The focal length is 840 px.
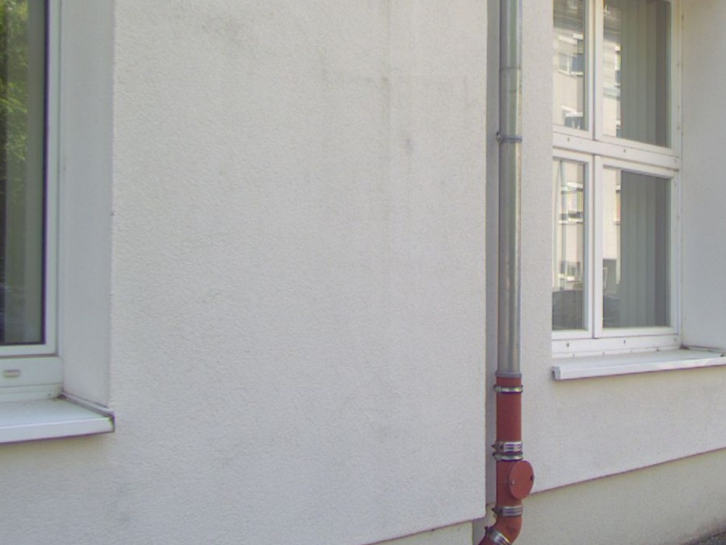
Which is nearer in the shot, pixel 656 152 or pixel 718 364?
pixel 718 364

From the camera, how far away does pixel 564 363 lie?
4.29 metres

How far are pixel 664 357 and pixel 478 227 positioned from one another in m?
1.56

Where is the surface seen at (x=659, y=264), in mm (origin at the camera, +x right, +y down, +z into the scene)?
(2045, -48, 5661)

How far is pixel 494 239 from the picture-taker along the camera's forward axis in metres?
3.72

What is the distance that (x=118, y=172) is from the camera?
8.31 feet

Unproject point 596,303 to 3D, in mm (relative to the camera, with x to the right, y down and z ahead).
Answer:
(1364, 170, 4803)

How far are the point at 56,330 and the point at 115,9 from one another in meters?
1.01

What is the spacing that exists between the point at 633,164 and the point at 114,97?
3488 mm

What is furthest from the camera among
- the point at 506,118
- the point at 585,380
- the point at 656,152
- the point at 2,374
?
the point at 656,152

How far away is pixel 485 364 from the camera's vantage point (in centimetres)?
365

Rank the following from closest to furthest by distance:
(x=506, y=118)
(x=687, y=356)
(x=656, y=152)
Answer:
(x=506, y=118) < (x=687, y=356) < (x=656, y=152)

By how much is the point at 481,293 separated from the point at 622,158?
183cm

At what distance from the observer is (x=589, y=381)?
4124mm

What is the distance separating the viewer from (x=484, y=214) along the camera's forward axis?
3.49 metres

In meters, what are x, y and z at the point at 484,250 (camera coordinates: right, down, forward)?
(0.52, -0.09, 3.53)

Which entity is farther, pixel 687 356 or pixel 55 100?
pixel 687 356

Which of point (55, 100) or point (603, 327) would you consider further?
point (603, 327)

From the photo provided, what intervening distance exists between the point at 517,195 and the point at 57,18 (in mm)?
1911

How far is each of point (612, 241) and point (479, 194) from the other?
2178mm

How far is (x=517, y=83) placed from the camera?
144 inches

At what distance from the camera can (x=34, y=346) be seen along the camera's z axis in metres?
2.77

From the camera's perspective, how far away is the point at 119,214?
2.52 m
